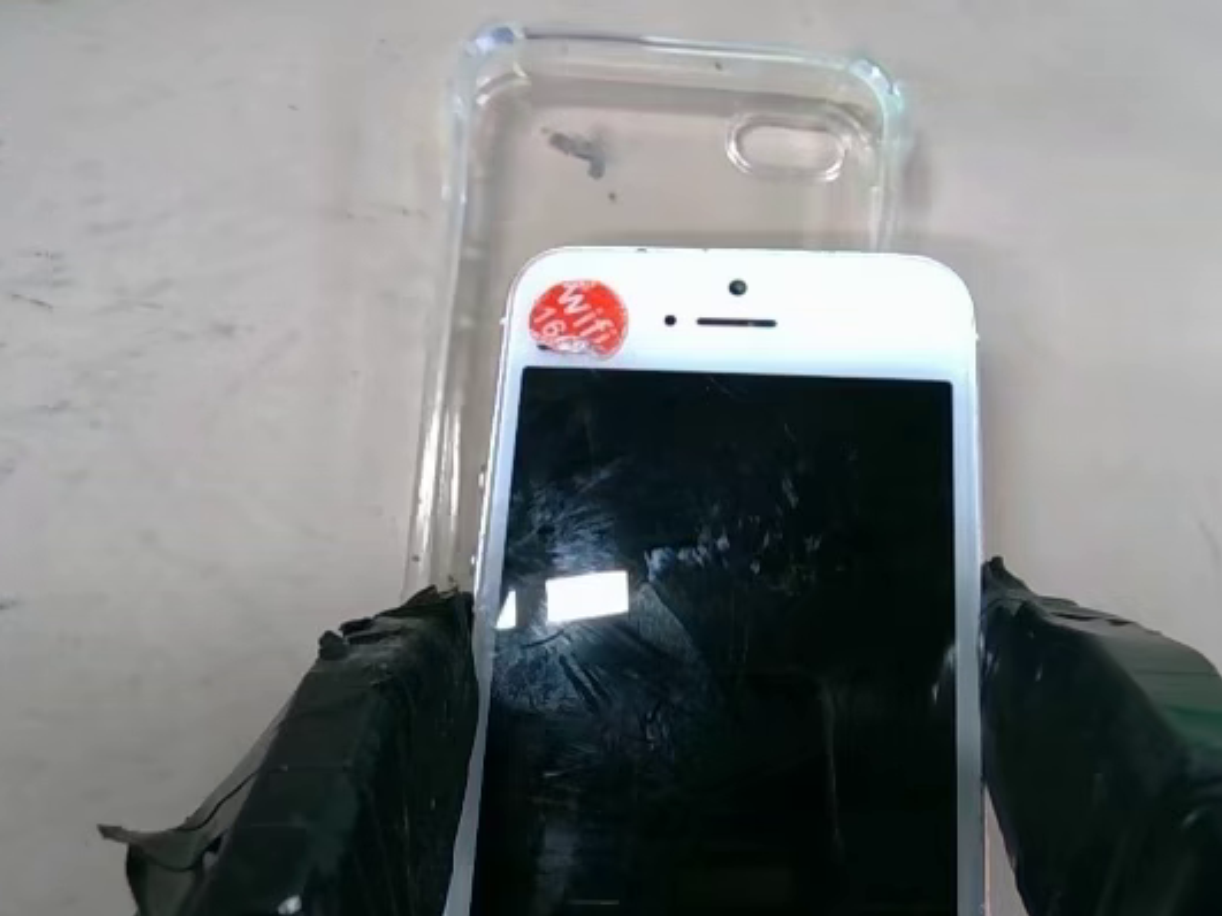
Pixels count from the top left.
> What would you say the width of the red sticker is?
Somewhere near 11 millimetres.
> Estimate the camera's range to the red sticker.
Approximately 103 millimetres.
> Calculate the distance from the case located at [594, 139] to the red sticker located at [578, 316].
~27 millimetres
